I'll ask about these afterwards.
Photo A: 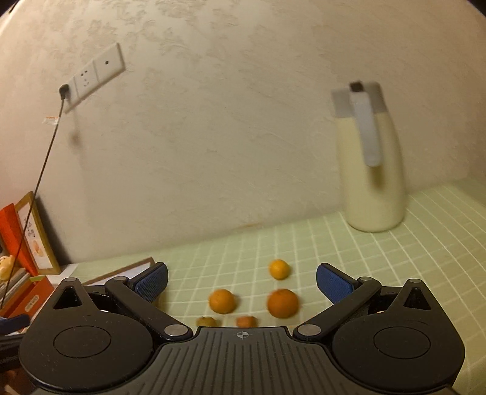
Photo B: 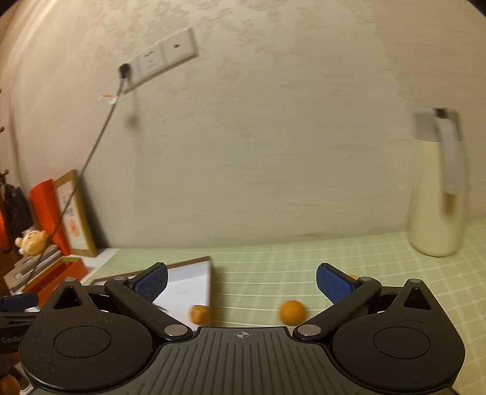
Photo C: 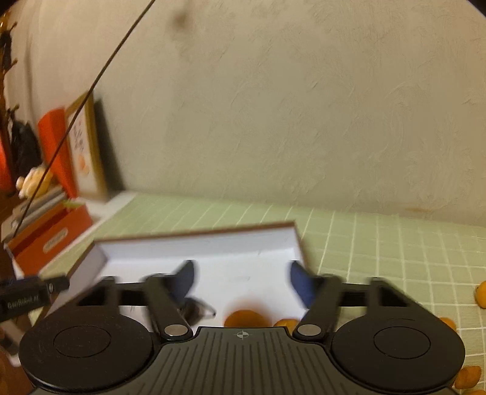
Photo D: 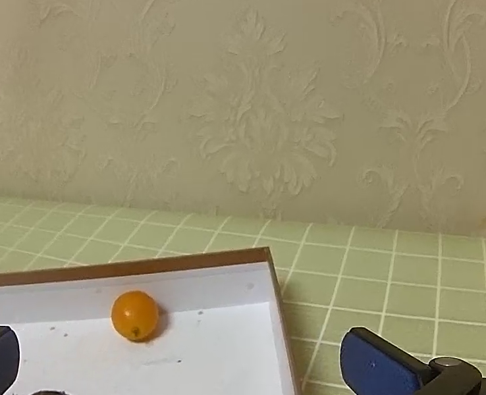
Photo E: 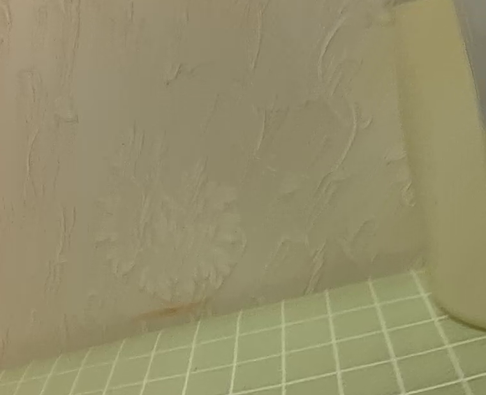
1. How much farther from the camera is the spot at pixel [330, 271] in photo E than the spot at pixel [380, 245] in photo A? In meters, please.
0.072 m
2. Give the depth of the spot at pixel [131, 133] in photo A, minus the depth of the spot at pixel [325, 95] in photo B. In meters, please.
0.098 m
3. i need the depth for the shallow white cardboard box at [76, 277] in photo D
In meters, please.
Approx. 0.325 m
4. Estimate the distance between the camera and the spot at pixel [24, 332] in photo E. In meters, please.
Approx. 0.458 m
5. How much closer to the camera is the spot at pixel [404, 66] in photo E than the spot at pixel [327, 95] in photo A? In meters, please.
0.138 m
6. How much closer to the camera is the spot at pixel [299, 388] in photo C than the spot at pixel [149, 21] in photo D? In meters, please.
0.382 m
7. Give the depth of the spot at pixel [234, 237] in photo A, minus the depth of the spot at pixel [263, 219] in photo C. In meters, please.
0.156 m
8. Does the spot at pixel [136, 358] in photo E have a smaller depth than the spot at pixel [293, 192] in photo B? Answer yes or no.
Yes
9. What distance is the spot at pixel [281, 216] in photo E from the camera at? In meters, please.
Approx. 0.402 m
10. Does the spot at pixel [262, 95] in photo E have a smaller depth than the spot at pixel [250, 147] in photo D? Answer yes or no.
Yes
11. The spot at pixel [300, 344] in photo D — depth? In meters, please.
Approx. 0.304 m
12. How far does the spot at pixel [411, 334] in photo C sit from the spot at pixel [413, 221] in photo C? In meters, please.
Approx. 0.343 m
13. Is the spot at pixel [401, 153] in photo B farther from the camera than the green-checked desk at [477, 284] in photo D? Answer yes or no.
Yes
